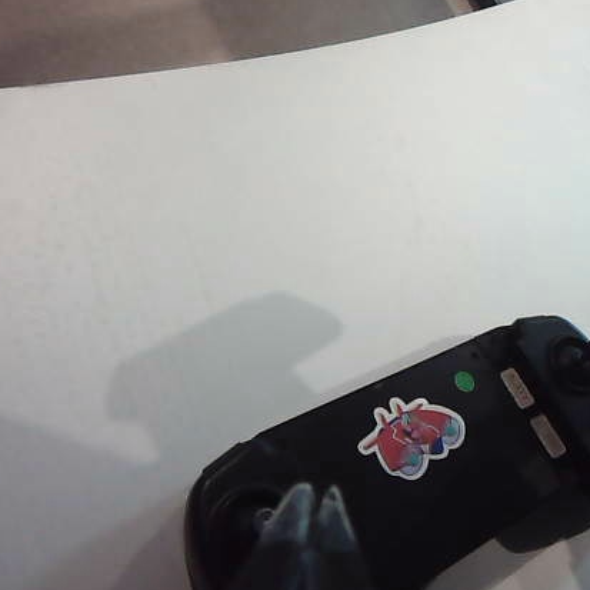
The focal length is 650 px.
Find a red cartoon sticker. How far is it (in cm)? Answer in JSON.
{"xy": [415, 435], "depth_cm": 27.9}
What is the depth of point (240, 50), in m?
1.242
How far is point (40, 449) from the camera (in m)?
0.250
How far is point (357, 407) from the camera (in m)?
0.277
